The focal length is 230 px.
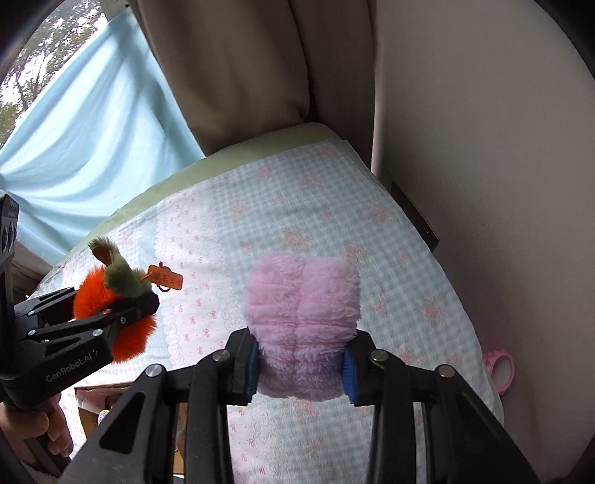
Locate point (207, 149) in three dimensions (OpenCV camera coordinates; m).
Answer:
(-0.297, -0.343, 0.644)

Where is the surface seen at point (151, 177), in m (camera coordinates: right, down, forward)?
(-0.631, -0.332, 0.793)

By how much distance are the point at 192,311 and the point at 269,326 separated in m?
0.38

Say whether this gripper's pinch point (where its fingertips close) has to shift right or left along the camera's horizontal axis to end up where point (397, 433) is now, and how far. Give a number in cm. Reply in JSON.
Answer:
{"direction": "right", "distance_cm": 2.5}

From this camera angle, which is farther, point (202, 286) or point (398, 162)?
point (398, 162)

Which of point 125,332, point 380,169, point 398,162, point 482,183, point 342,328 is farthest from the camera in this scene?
point 380,169

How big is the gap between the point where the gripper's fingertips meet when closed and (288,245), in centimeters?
30.8

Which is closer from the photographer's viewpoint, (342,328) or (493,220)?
(342,328)

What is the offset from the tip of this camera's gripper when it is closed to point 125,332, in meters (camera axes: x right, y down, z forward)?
(-0.134, 0.023, 0.001)

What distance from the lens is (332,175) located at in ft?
1.61

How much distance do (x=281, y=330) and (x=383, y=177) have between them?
0.78 metres

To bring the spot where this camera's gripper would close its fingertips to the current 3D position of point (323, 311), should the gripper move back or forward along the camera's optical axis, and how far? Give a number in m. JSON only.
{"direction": "back", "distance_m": 0.039}

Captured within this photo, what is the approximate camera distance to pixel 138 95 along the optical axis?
0.48 m

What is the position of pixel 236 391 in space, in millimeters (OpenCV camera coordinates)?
(-20, 45, 63)

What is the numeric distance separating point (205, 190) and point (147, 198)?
24.3cm

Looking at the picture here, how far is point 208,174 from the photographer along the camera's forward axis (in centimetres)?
56.6

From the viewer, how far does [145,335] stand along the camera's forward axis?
143 mm

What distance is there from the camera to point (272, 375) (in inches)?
3.38

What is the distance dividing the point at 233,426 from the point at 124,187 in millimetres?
981

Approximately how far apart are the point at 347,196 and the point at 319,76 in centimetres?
37.1

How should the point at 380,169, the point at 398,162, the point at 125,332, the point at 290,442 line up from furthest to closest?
1. the point at 380,169
2. the point at 398,162
3. the point at 290,442
4. the point at 125,332

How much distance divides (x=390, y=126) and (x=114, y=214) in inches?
37.38

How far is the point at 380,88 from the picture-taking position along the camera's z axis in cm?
48.7

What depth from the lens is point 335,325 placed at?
8.9cm

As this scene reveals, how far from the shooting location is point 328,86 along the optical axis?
51.4 centimetres

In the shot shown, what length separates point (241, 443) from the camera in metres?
0.28

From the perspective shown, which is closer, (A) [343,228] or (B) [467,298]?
(A) [343,228]
